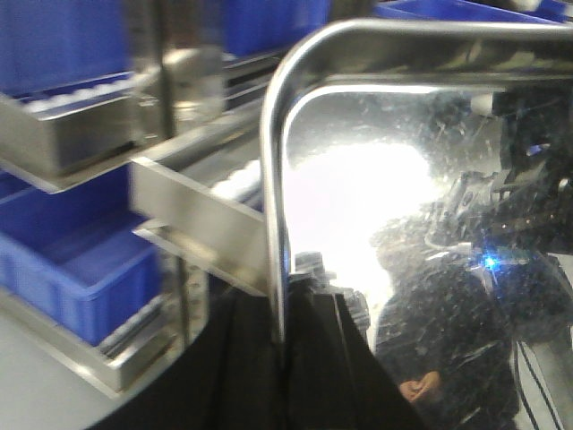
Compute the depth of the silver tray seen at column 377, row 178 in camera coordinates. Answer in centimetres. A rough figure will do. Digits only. 18
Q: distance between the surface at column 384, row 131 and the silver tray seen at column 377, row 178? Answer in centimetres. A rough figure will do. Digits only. 2
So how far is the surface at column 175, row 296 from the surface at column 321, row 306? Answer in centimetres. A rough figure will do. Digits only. 62
